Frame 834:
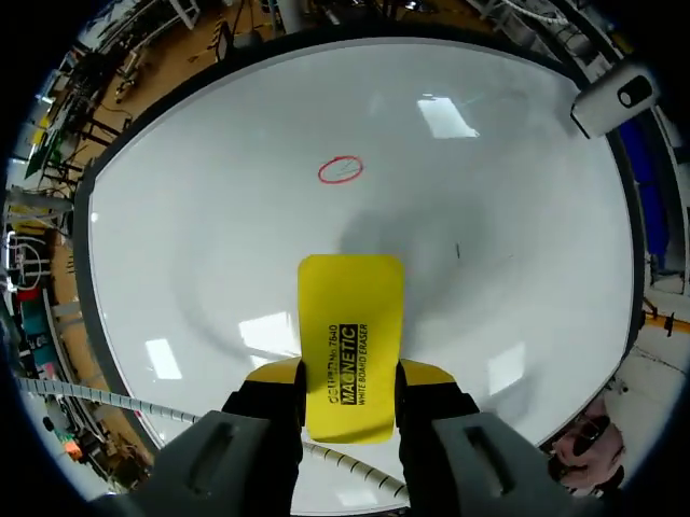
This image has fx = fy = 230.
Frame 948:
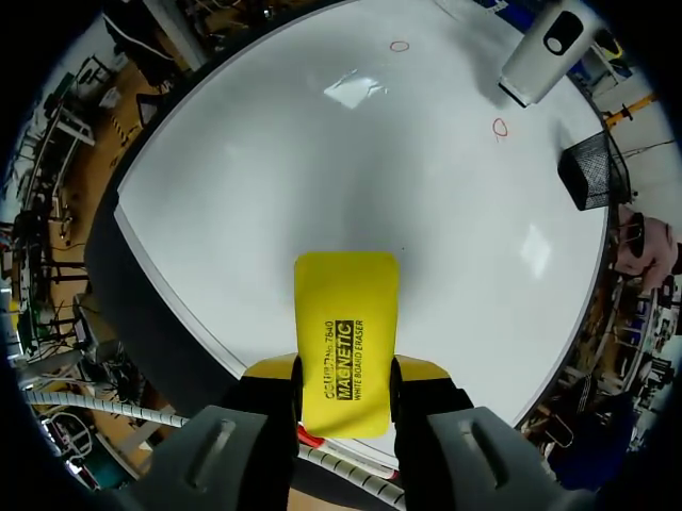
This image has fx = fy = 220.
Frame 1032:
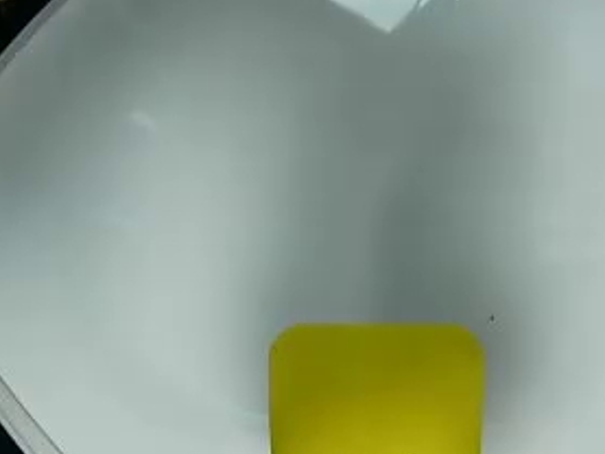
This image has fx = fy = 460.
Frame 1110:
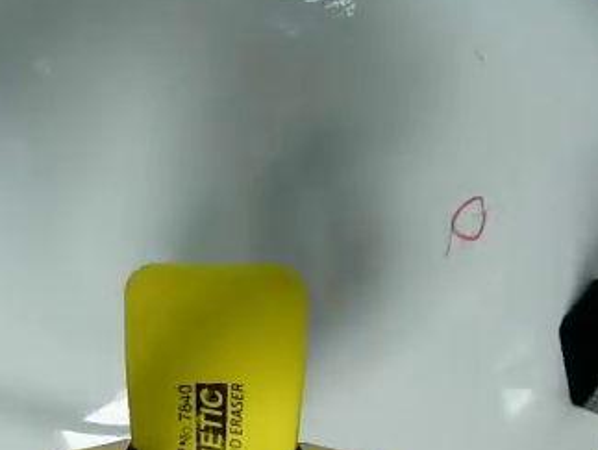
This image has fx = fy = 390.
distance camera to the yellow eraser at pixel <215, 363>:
88 millimetres
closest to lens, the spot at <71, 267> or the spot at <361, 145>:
the spot at <71, 267>
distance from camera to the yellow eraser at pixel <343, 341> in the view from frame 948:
90 millimetres
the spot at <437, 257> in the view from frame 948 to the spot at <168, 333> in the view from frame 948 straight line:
260 millimetres
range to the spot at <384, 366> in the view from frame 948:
89 millimetres
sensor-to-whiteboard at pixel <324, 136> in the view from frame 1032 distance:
185 millimetres
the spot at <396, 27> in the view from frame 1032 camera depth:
196 millimetres
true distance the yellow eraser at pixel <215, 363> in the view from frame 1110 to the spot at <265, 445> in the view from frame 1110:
25 millimetres
